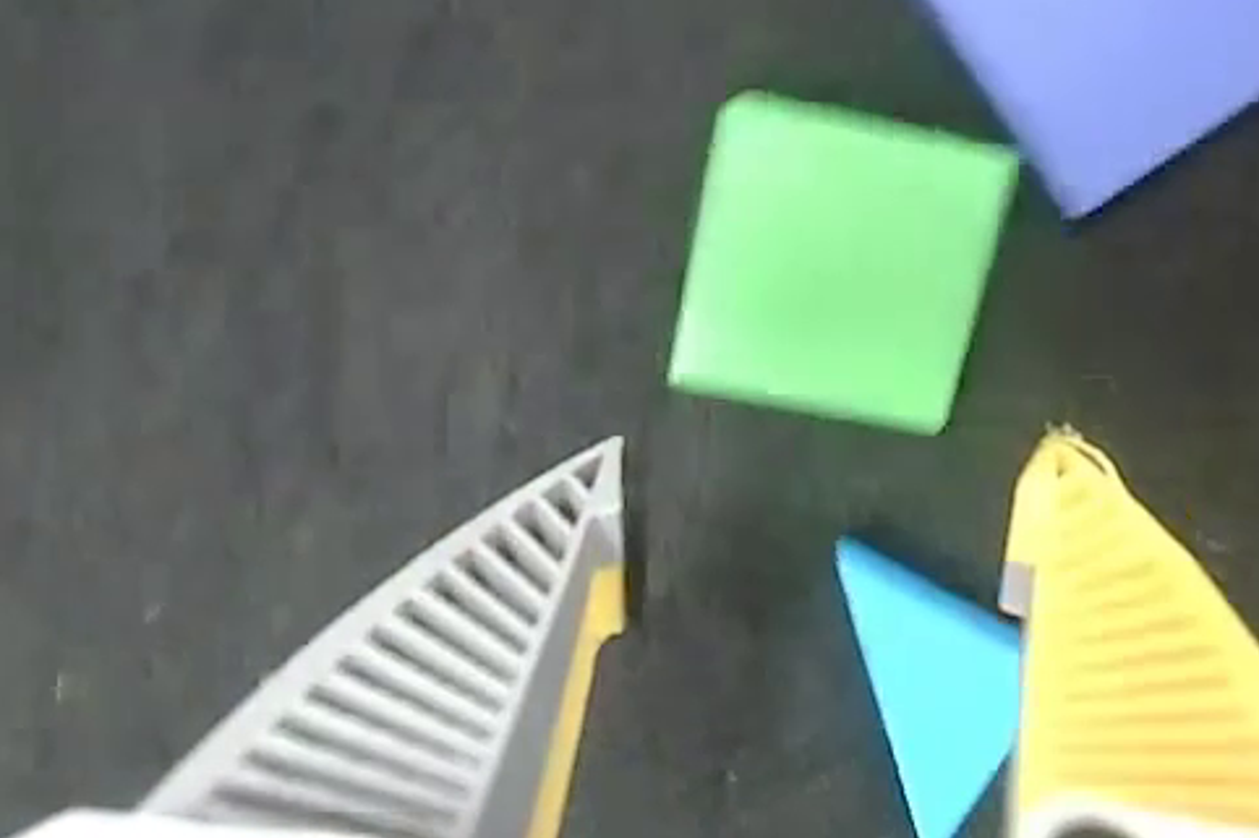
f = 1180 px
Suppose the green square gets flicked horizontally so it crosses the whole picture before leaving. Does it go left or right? left
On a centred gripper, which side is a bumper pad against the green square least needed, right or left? left
